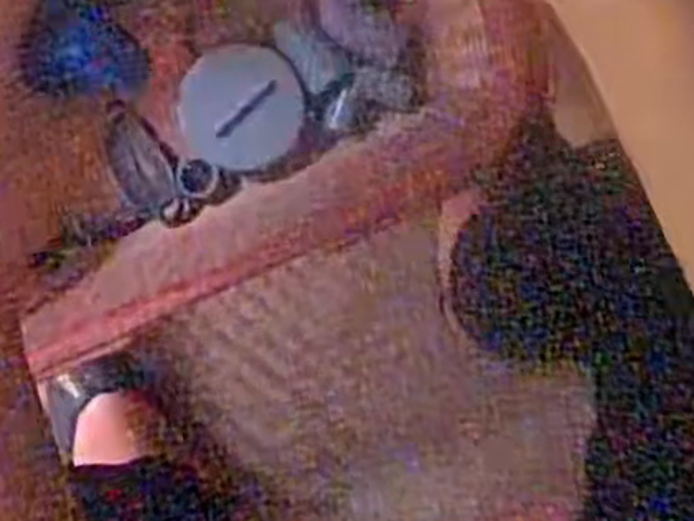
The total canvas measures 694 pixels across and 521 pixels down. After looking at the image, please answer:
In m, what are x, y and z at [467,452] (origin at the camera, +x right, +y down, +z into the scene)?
(0.096, 0.154, 0.895)

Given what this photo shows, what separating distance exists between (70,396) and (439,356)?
293 millimetres

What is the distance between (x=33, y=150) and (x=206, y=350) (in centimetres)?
21.0

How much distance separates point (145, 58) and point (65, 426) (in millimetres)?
292

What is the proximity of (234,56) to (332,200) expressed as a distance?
136mm

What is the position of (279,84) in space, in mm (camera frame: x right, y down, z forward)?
(-52, -134, 852)

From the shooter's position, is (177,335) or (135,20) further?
(177,335)

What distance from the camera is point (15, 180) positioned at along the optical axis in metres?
0.834

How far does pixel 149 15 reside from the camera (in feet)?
2.678

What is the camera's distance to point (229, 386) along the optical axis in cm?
91.1

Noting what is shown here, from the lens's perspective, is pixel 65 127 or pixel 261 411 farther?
pixel 261 411

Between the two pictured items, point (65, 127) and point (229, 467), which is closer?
point (65, 127)

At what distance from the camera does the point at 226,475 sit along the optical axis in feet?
2.997

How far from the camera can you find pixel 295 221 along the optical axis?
2.933 ft

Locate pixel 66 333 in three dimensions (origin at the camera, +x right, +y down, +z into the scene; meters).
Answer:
(-0.220, 0.058, 0.876)

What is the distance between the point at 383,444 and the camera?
91.3cm

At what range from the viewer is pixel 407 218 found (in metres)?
0.882

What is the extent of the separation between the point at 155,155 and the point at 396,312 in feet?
0.746

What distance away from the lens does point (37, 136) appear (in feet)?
2.710

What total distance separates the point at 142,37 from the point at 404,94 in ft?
0.655

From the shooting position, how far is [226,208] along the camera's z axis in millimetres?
885
